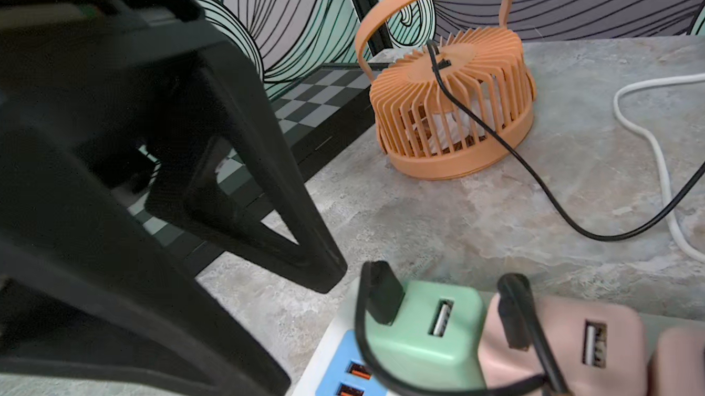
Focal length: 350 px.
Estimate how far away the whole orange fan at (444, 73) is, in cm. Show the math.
True size ≈ 12.5 cm
Edges: (370, 93), (523, 53)
Size in the image = sqrt((523 - 370)^2 + (93 - 53)^2) = 158 px
Distance = focal length * true size / size in the image = 350 * 12.5 / 158 = 27.7 cm
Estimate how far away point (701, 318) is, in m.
0.16
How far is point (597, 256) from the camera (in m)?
0.20
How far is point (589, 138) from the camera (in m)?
0.28
